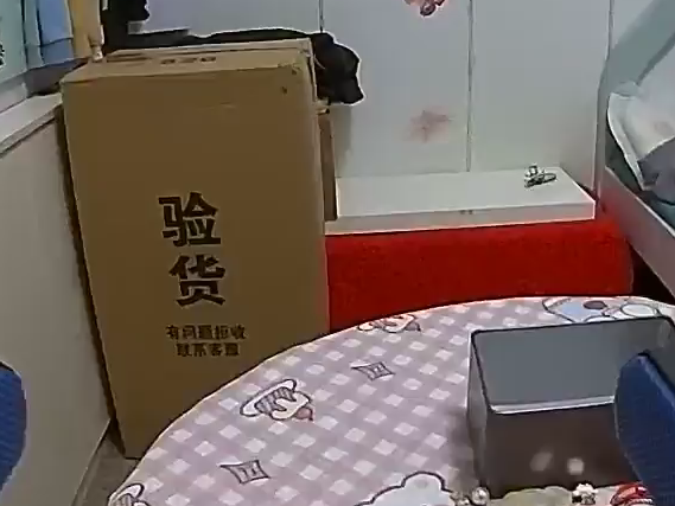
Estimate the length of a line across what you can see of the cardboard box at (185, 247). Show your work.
Physical size ~ 45.0 cm
Edge pixels: (84, 258), (322, 234)
Apparent size = sqrt((322 - 84)**2 + (258 - 234)**2) = 239 px
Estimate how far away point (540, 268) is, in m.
1.69
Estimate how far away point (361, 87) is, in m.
1.95
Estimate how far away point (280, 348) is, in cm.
137.9
